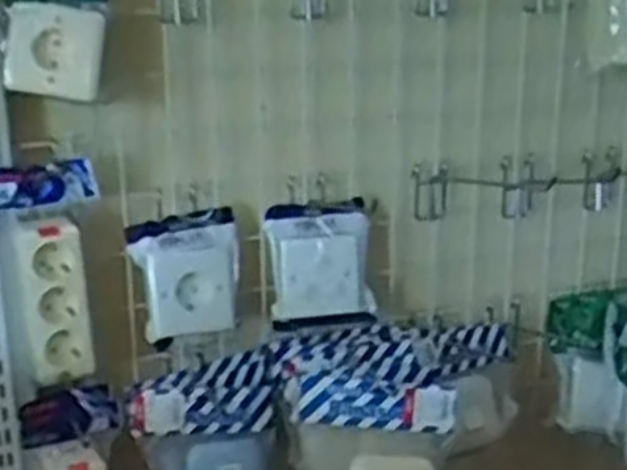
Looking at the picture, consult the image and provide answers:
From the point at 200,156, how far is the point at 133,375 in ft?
0.804

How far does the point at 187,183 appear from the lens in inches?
40.05

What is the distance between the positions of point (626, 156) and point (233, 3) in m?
0.583

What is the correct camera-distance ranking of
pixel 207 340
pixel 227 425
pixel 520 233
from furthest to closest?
pixel 520 233 > pixel 207 340 > pixel 227 425

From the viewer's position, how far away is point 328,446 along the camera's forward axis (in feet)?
2.953

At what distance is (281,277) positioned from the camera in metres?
1.059

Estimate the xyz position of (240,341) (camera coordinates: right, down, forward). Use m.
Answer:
(-0.081, 0.118, 1.060)

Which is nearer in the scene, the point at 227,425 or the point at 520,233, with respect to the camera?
the point at 227,425

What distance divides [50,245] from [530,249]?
23.52 inches

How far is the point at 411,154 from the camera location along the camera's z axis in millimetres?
1124

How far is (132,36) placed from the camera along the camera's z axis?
37.77 inches

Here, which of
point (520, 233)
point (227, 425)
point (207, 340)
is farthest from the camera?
point (520, 233)

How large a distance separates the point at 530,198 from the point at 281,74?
13.52 inches

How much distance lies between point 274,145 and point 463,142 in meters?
0.239

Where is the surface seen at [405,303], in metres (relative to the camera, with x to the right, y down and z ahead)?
(0.111, 0.083, 1.165)

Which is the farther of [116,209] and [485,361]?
[485,361]

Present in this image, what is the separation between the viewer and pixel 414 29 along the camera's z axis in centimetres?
109.5

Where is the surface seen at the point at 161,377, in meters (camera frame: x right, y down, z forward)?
(-0.167, 0.156, 1.053)

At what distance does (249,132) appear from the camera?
40.85 inches

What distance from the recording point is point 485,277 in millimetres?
1204

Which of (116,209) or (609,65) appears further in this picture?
(609,65)

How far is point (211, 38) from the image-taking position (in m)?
0.997

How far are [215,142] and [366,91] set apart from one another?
0.190 meters
